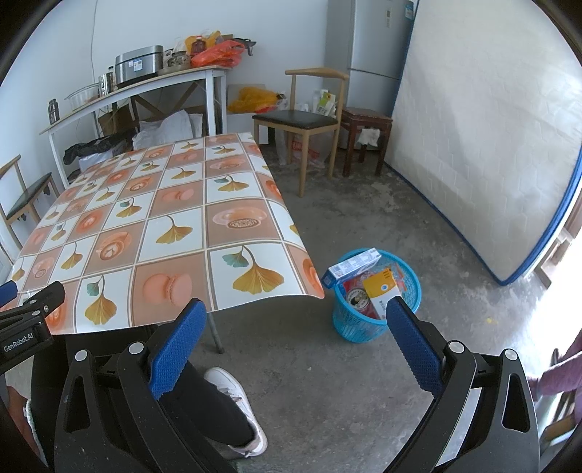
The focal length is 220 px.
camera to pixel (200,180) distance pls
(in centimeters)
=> 37.7 centimeters.
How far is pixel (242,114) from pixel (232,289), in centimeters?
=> 175.7 centimeters.
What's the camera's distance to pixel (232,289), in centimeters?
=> 20.9 centimeters.
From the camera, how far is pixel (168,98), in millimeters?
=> 1561 millimeters.
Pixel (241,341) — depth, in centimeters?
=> 61.6 centimeters.
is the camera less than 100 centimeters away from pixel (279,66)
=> No.
